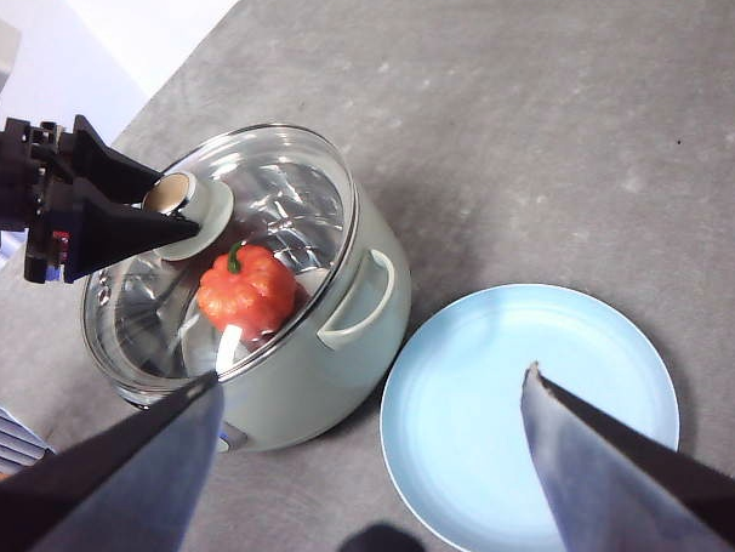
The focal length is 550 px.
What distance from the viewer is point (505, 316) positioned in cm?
43.4

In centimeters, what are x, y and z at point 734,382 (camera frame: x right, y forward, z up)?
(23.8, 35.4, -6.9)

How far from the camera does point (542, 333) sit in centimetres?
41.9

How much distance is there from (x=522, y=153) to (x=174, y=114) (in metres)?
0.574

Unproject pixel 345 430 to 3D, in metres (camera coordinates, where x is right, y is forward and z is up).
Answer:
(-0.018, 0.447, -0.126)

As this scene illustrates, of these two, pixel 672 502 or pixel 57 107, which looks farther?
pixel 57 107

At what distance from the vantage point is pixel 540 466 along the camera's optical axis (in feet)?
0.387

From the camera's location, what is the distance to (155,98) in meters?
0.918

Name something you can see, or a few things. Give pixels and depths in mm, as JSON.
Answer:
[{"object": "small ribbed orange-red pumpkin", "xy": [245, 291], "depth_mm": 430}]

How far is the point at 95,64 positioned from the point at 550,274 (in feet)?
4.354

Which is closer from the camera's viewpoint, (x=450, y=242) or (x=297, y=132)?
(x=297, y=132)

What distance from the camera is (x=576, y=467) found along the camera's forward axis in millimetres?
103

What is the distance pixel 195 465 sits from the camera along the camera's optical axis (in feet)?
0.364

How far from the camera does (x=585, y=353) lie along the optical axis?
1.306ft

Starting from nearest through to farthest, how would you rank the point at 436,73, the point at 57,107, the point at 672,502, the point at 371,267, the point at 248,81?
the point at 672,502
the point at 371,267
the point at 436,73
the point at 248,81
the point at 57,107

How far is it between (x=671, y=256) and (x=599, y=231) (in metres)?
0.058

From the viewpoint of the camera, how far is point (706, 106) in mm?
477

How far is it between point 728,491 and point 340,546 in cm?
36.7
